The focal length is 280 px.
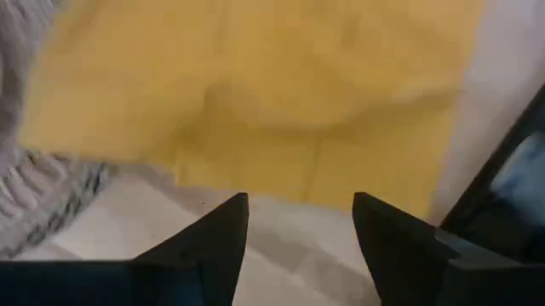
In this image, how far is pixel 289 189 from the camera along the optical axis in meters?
0.23

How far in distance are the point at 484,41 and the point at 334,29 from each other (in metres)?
0.13

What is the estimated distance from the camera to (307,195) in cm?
23.6

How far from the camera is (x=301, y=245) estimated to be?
0.792ft

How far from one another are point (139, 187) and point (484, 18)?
316 millimetres

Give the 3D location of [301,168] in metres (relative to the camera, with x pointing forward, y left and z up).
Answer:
(0.233, -0.024, -0.011)

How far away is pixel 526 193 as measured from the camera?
183 mm

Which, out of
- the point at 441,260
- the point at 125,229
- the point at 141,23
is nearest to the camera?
the point at 441,260

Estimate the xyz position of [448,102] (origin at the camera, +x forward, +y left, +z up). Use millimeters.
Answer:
(230, -147, 45)

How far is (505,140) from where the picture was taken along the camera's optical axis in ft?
0.76

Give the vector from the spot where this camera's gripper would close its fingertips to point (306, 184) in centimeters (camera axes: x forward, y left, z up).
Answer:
(12.5, -1.8, -0.6)

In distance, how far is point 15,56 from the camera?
0.21 m

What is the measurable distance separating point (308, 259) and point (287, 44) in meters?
0.18

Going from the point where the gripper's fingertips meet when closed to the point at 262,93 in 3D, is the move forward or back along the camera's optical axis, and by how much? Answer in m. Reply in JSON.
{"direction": "forward", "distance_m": 0.110}

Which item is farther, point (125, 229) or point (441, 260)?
point (125, 229)

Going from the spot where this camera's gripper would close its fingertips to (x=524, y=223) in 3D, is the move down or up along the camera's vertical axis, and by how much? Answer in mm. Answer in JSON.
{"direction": "down", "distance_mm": 26}

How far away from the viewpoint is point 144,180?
0.751ft

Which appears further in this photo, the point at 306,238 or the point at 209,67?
the point at 306,238

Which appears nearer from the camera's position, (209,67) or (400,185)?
(209,67)

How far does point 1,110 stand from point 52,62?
5.7 cm

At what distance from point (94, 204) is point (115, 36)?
137 millimetres

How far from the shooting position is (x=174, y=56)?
8.33 inches

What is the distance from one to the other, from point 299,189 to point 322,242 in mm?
52

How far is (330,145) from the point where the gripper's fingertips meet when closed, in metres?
0.13

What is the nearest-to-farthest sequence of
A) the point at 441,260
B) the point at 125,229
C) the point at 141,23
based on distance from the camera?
the point at 441,260 < the point at 141,23 < the point at 125,229

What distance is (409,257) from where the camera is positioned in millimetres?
69

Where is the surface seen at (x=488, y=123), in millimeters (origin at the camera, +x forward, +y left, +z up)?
(233, -183, 27)
